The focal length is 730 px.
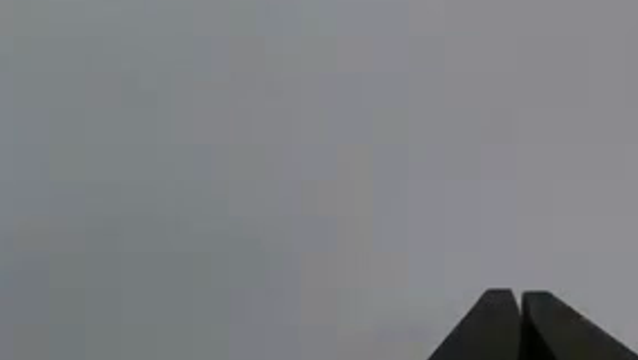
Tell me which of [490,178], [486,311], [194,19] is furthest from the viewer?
[490,178]

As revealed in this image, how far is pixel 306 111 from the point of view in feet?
0.412

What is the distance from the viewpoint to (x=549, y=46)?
0.462ft

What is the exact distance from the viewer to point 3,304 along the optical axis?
0.114m

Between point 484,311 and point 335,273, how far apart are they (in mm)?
40

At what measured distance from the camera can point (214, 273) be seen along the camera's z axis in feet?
0.404

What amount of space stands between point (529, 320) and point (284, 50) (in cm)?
6.1

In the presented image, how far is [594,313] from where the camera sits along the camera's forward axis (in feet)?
0.495

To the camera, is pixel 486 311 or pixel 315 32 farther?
pixel 315 32

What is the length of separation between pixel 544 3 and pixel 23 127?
9.4cm

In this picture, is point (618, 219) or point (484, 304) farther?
point (618, 219)

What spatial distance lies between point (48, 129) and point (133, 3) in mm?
22

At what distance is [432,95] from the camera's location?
133 millimetres

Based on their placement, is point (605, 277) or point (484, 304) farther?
point (605, 277)

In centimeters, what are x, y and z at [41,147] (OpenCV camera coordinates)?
(-3.9, -0.5, 11.3)

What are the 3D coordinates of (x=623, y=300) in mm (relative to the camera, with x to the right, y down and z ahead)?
(68, 27, 154)

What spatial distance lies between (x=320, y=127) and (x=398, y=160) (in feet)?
0.053

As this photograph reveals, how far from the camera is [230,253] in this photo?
0.124 metres

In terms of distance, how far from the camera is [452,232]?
13.7 cm

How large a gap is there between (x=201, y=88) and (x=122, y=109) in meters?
0.012

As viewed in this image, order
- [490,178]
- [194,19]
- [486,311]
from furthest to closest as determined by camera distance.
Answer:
[490,178]
[194,19]
[486,311]

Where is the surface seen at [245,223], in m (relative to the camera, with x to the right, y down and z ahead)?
(-0.011, 0.007, 0.124)

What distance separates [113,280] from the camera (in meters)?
0.118
